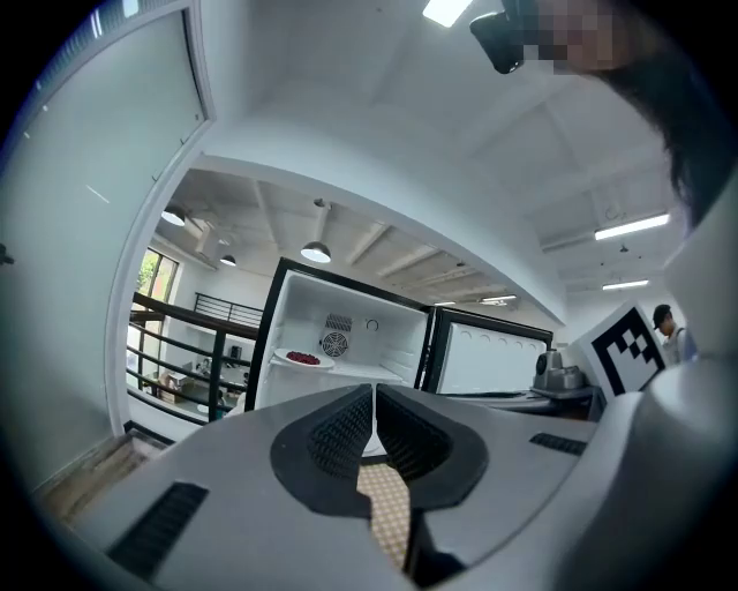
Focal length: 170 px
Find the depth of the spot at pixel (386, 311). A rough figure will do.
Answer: Depth: 0.5 m.
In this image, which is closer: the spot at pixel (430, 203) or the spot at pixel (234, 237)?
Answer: The spot at pixel (430, 203) is closer to the camera.
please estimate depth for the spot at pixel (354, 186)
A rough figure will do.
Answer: Its depth is about 1.3 m.
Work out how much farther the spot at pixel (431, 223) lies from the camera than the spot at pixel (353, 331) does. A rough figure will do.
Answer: Depth difference is 1.0 m.
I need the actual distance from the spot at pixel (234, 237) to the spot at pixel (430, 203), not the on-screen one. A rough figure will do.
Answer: 5.4 m or so.
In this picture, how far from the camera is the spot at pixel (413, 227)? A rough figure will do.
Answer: I'd estimate 1.6 m.
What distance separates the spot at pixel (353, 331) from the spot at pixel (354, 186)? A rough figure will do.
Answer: Roughly 1.3 m.
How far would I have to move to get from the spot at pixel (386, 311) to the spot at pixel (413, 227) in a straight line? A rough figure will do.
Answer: Roughly 1.4 m in a straight line.
